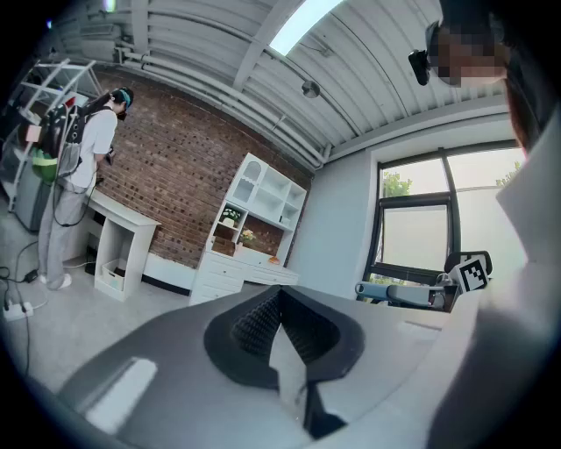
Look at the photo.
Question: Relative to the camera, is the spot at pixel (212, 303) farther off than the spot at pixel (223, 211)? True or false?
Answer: False

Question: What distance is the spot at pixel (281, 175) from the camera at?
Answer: 1.75 m from the camera.

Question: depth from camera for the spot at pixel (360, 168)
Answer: 1.70 m, roughly.

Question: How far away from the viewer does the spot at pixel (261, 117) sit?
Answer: Looks like 1.60 m.

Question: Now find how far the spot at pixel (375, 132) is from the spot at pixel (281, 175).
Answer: Estimated: 1.56 m.

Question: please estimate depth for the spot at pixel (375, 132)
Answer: It's 1.47 m away.

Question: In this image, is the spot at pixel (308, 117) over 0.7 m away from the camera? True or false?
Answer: True

